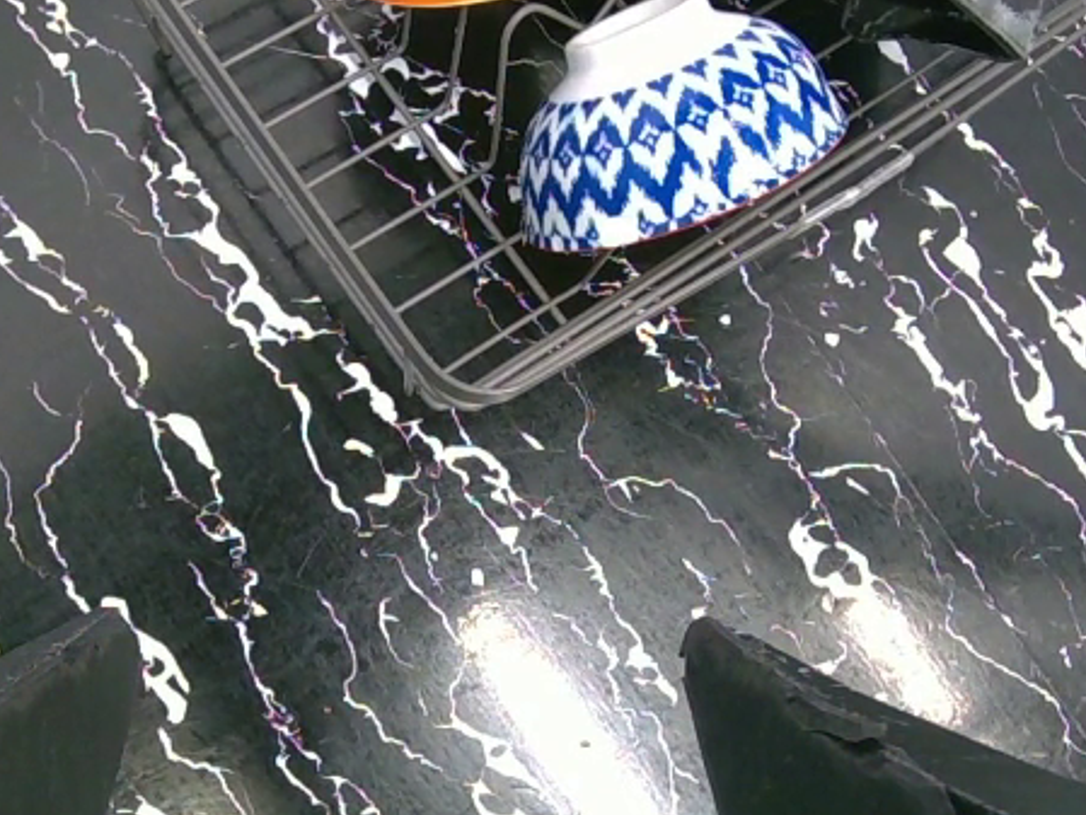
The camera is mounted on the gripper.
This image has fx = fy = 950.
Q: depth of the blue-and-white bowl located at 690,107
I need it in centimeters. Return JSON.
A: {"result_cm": 29}
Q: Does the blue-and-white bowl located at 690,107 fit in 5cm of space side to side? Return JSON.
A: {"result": false}
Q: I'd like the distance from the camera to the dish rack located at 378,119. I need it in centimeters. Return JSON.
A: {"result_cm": 40}
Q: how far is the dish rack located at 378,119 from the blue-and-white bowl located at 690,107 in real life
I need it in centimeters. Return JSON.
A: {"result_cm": 15}
